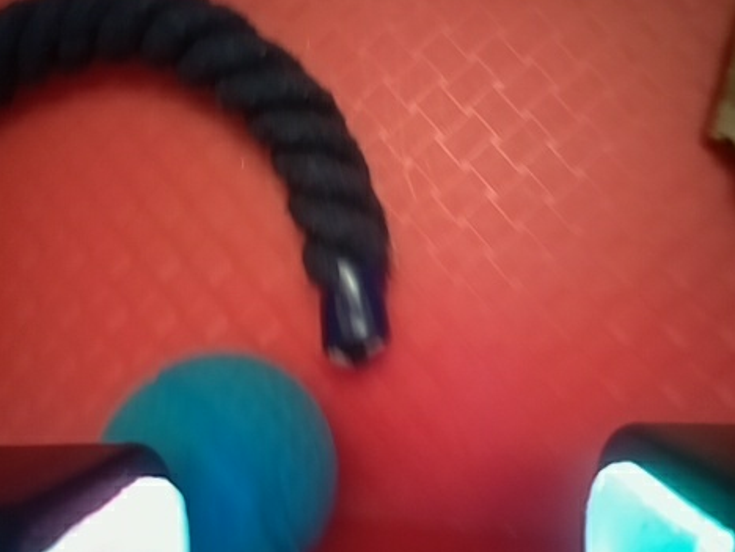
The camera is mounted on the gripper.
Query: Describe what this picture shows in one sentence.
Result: A thick, dark twisted rope with a shiny capped end curves across a red woven-textured surface near a blue-teal ball, with gripper fingers at the lower left and lower right corners and part of a tan object at the right edge.
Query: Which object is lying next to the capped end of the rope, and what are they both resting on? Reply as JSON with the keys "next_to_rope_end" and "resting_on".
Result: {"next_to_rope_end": "blue-teal ball", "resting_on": "red textured surface"}
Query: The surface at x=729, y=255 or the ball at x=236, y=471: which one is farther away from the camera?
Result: My answer is the surface at x=729, y=255.
